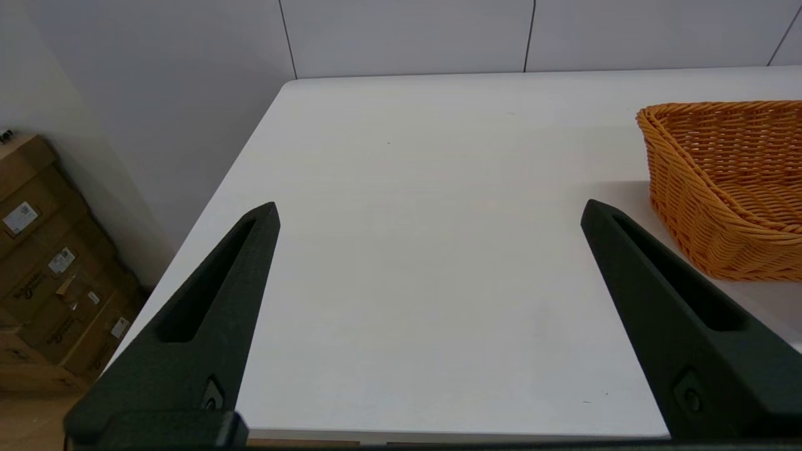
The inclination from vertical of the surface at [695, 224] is 21 deg.
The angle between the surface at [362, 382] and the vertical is 90 deg.
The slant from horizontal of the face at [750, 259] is 70 deg.
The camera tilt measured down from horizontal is 42 deg.
